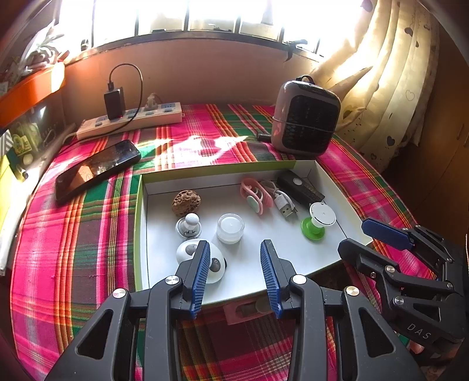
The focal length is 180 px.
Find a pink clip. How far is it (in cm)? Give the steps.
Pixel: (249, 184)
Edge pixels: (242, 180), (267, 207)
Size in the image = √((267 - 242)² + (207 - 180)²) = 37 px
Physical size ≈ 4.5 cm
Distance = focal length × physical size / size in the image = 180 × 4.5 / 37 = 21.9 cm
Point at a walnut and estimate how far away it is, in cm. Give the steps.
Pixel: (186, 202)
Edge pixels: (175, 214), (196, 193)
Size in the image = √((196 - 175)² + (214 - 193)²) = 30 px
Physical size ≈ 3.1 cm
Distance = focal length × physical size / size in the image = 180 × 3.1 / 30 = 18.6 cm
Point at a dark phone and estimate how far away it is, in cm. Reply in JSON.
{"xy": [111, 160], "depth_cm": 22.9}
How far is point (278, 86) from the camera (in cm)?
47.9
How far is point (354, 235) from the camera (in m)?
0.188
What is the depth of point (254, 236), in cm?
18.9
